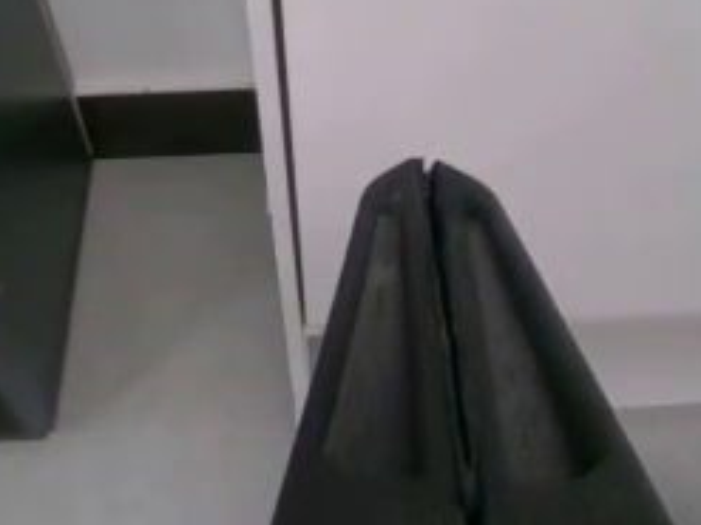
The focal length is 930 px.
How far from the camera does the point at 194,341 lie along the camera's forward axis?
0.630m

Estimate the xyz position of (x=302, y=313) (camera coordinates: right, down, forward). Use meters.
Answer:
(-0.025, 0.026, 0.483)

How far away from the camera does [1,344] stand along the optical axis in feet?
1.674

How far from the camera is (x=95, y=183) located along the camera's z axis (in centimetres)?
69.7

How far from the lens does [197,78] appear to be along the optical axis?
66.6 centimetres

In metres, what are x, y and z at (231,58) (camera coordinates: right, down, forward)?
(-0.085, -0.146, 0.658)

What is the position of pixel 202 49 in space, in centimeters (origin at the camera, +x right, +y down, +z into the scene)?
(-10.3, -15.0, 64.7)

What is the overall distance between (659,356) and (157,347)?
0.329 metres

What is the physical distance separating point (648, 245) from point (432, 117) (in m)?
0.148

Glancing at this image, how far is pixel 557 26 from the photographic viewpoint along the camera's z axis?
33.3 centimetres

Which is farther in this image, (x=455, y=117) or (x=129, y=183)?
(x=129, y=183)

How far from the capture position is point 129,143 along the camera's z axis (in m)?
0.705

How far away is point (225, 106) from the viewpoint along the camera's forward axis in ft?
2.261

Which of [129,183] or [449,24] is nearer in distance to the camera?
[449,24]

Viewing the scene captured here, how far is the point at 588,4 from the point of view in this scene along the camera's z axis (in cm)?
32.5

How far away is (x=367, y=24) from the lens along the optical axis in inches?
12.80

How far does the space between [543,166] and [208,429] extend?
0.994 ft

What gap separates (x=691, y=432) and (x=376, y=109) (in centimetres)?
36.6

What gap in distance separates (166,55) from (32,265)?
0.180 meters

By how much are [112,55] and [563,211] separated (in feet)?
1.197
